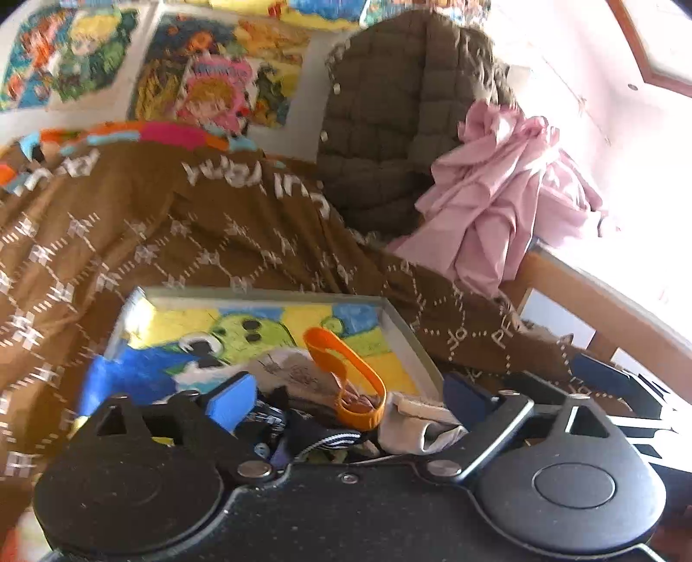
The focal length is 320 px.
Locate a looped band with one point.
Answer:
(346,376)

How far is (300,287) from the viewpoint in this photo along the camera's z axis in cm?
48.3

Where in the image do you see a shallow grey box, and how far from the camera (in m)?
(407,329), 0.432 m

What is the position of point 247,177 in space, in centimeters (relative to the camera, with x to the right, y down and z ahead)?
(-19.3, -22.6, 55.8)

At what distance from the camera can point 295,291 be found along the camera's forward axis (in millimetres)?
477

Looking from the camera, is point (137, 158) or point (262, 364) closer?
point (262, 364)

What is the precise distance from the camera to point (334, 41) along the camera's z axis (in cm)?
87.1

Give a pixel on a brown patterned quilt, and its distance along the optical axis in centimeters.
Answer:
(173, 225), 45.4 centimeters

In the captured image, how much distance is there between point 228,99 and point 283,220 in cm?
63.4

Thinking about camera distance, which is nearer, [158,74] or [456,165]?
[456,165]

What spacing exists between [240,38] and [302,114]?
0.36m

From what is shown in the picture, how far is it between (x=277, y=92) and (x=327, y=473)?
1128mm

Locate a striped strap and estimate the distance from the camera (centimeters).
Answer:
(333,441), 23.6 centimeters

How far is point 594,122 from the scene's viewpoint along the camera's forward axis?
1.72m

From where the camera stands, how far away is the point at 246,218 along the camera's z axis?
0.51 meters

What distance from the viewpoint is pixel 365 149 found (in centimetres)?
73.9

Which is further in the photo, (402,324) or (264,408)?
(402,324)

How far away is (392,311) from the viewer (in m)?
0.46

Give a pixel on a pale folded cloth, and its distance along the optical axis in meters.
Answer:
(424, 426), 0.252 meters

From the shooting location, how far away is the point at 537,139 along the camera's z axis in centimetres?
52.4

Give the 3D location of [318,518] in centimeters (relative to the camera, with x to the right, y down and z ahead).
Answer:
(-0.6, 3.9, 4.7)

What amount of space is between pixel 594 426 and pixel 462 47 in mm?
844
